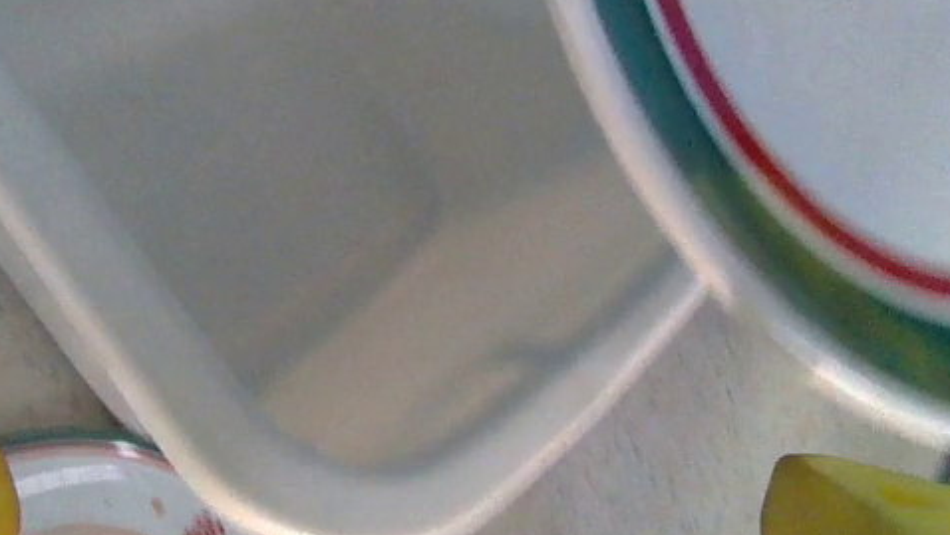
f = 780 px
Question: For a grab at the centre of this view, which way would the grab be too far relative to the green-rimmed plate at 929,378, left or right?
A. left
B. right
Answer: A

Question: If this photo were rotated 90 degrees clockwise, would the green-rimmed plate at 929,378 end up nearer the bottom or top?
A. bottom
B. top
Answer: A

